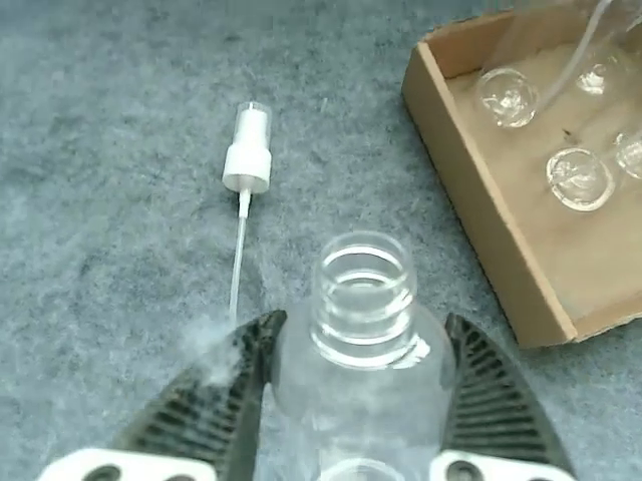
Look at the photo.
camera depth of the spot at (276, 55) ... 256 mm
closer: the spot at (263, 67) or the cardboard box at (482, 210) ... the cardboard box at (482, 210)
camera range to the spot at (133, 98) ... 242 mm
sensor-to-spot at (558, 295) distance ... 230 mm
